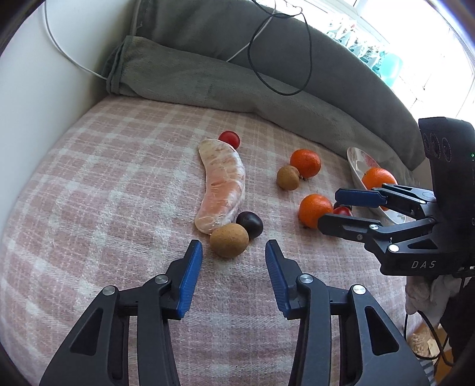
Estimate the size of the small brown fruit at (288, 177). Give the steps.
Actual size: about 2.5 cm
Edges: (276, 177), (299, 177)
Size in pixels = 299 - 276 = 23 px
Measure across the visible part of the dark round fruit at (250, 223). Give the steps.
Actual size: about 2.4 cm
Edges: (241, 212), (260, 234)
Size in pixels = sqrt((260 - 241)^2 + (234 - 212)^2) = 29 px
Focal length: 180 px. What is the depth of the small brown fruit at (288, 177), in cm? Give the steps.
Depth = focal length * actual size / size in pixels = 180 * 2.5 / 23 = 19.6 cm
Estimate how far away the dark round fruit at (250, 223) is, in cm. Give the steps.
Depth = focal length * actual size / size in pixels = 180 * 2.4 / 29 = 14.9 cm
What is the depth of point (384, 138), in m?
0.326
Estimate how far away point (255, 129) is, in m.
0.257
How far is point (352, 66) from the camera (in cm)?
22.0
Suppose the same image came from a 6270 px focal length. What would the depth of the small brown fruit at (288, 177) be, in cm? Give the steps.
Depth = focal length * actual size / size in pixels = 6270 * 2.5 / 23 = 681.5 cm
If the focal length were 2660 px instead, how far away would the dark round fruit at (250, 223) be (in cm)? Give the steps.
Depth = focal length * actual size / size in pixels = 2660 * 2.4 / 29 = 220.1 cm
